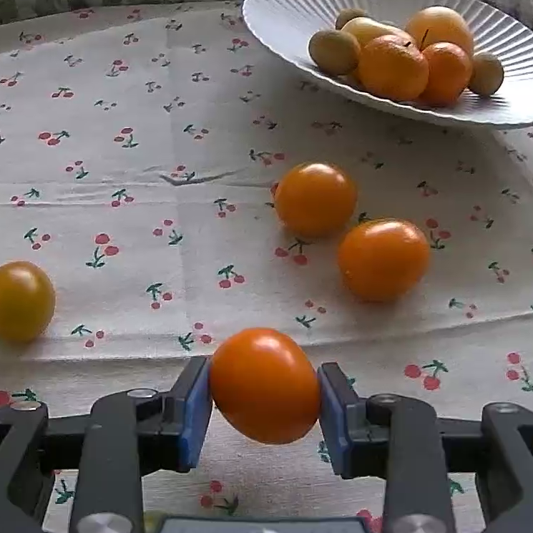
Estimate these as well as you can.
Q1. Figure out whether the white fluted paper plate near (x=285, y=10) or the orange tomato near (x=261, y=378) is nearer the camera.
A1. The nearer one is the orange tomato.

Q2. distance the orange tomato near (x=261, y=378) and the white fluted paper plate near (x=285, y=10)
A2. 27.0 centimeters or so.

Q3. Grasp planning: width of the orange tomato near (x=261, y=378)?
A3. That'd be about 2.8 centimeters.

